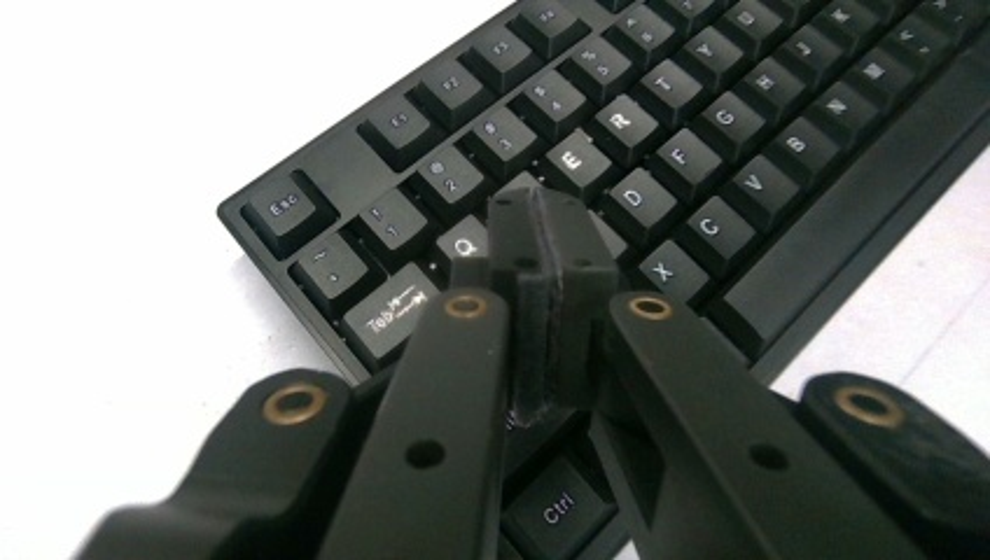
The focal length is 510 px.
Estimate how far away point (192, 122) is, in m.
0.160
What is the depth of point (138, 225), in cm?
14.8
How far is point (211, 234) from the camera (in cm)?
14.7
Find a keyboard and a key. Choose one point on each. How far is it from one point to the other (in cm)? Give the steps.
Keyboard: pixel (757, 129), depth ≈ 13.9 cm
Key: pixel (379, 320), depth ≈ 11.9 cm
Offset across the image ≈ 11.2 cm
Depth offset = 13.9 − 11.9 = 2.0 cm
Distance = √(offset across the image² + depth offset²) = √(11.2² + 2.0²) = 11.4 cm
